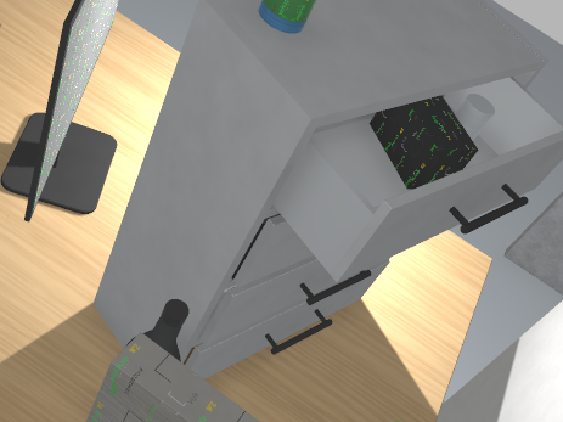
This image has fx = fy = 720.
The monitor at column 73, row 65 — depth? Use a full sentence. From the look of it, the monitor at column 73, row 65 is 976 mm from the camera.
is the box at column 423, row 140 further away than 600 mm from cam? Yes
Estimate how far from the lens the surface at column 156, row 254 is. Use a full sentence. Relative to the camera, the surface at column 156, row 254 sits at a depth of 986 mm.
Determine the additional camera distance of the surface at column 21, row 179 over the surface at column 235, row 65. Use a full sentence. Relative to the surface at column 235, row 65, the surface at column 21, row 179 is further back by 502 mm.
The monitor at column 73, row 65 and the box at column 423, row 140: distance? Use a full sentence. A straight line from the monitor at column 73, row 65 to the box at column 423, row 140 would be 475 mm long.
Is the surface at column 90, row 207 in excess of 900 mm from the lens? Yes
